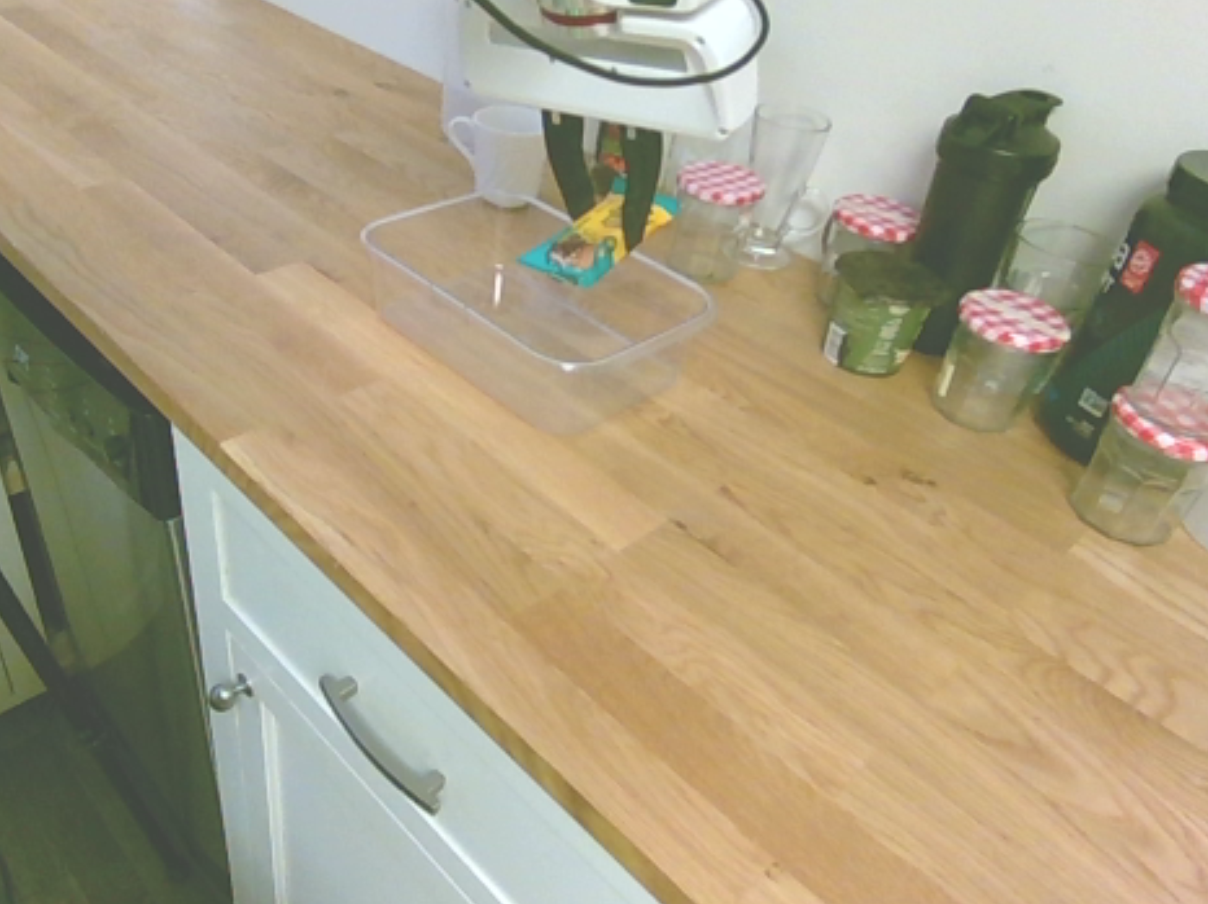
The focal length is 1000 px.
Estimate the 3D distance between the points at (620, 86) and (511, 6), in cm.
8.5
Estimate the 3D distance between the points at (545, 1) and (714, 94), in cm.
10.9
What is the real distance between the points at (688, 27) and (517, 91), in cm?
14.3
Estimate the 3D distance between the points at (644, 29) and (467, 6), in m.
0.133
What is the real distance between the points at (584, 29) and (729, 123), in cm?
10.0
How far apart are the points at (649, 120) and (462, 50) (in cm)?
14.2
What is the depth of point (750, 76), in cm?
58.1
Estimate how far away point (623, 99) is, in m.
0.610
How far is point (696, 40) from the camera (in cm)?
54.9
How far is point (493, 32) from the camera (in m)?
0.639
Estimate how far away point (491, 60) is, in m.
0.652
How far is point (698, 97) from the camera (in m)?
0.578
